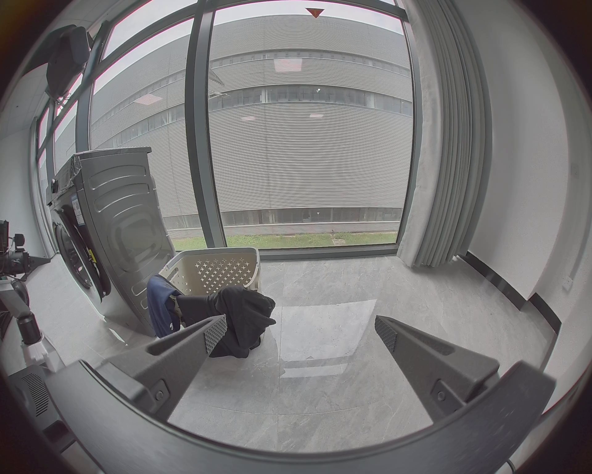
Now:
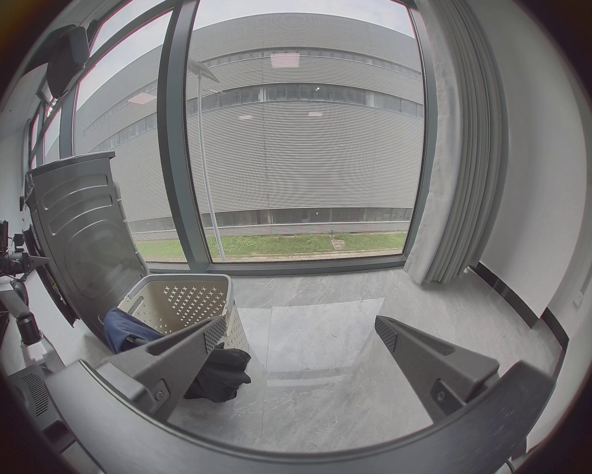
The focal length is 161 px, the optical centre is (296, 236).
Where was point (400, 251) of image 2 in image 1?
[393, 241]
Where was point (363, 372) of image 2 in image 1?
[362, 332]
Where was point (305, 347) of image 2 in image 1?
[312, 313]
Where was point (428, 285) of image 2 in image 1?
[418, 268]
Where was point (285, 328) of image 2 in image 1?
[295, 299]
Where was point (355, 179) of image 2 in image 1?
[352, 177]
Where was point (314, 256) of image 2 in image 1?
[317, 244]
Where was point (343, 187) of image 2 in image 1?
[343, 184]
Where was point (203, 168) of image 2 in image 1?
[223, 166]
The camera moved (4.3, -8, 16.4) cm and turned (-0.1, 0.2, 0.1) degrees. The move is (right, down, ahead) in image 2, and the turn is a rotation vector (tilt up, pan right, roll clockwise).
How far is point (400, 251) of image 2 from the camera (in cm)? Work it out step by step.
In image 1: (393, 241)
Lens distortion: too large to triangulate
Depth by eye ≈ 109.7 cm
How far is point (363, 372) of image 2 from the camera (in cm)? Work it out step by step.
In image 1: (362, 332)
Lens distortion: too large to triangulate
Depth by eye ≈ 46.3 cm
